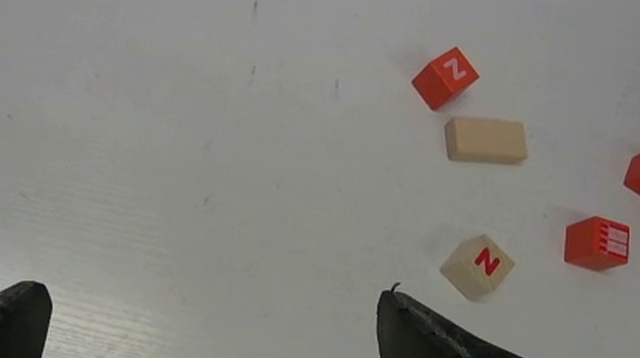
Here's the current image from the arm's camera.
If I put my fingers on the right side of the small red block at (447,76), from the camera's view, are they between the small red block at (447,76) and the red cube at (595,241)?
yes
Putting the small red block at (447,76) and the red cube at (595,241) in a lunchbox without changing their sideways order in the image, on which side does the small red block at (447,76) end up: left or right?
left
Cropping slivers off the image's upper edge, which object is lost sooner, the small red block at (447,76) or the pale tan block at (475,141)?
the small red block
